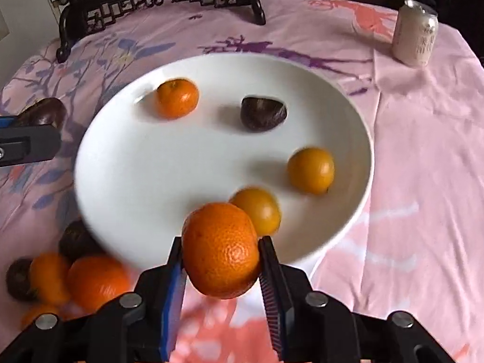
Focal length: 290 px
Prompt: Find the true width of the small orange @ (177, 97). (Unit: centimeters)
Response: 4.4 cm

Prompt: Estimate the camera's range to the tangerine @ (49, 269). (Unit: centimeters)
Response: 17.1 cm

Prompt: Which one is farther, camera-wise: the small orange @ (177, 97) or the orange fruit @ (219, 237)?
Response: the small orange

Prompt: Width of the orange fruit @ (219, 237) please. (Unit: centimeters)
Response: 2.8 cm

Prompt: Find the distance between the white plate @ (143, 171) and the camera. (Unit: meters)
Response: 0.255 m

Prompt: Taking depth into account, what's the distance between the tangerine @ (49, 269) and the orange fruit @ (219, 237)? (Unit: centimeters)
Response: 14.9 cm

